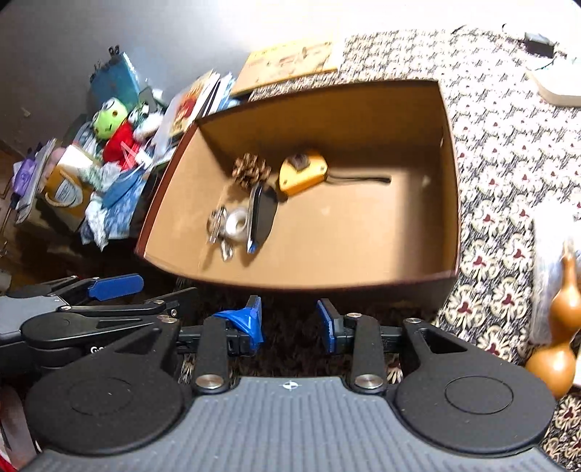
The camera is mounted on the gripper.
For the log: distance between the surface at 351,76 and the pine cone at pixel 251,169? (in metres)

0.265 meters

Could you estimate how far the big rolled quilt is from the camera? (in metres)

No big rolled quilt in this image

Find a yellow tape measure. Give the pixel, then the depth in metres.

301,173, 0.337 meters

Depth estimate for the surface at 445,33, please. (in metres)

0.379 meters

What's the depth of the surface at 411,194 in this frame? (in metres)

0.288 meters

